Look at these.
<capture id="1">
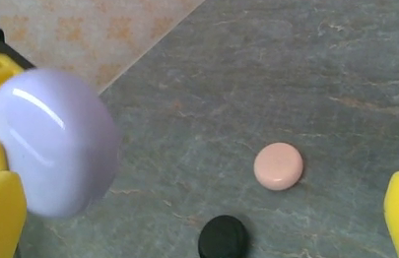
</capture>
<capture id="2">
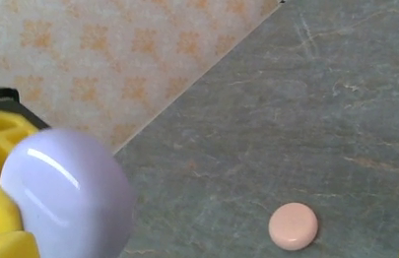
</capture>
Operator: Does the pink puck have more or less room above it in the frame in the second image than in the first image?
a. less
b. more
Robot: b. more
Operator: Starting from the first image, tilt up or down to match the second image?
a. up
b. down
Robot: a. up
